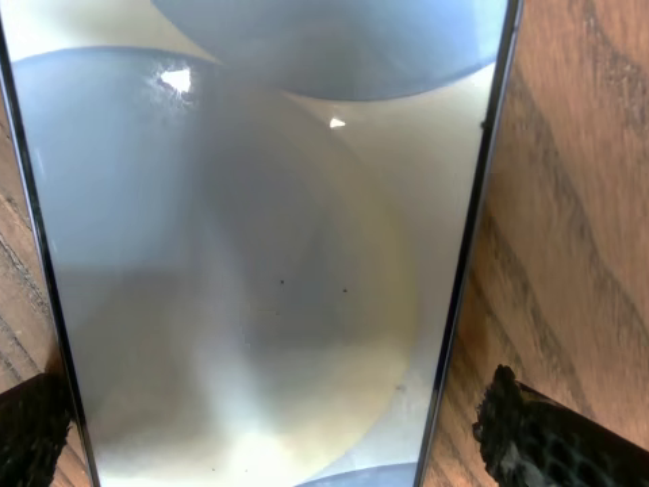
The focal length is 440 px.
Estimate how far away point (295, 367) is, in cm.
9.6
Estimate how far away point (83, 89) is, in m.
0.07
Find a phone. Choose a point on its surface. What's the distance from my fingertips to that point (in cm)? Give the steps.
Where the fingertips would meet: at (276, 399), depth ≈ 9.5 cm
Phone: at (254, 134), depth ≈ 7.6 cm
Forward = object depth − fingertip depth = 7.6 − 9.5 = -1.9 cm
Right of the fingertips ≈ -0.4 cm
Down from the fingertips ≈ -5.3 cm
Total distance = √(forward² + right² + down²) = √((-1.9)² + (-0.4)² + (-5.3)²) = 5.6 cm
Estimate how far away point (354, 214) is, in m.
0.08
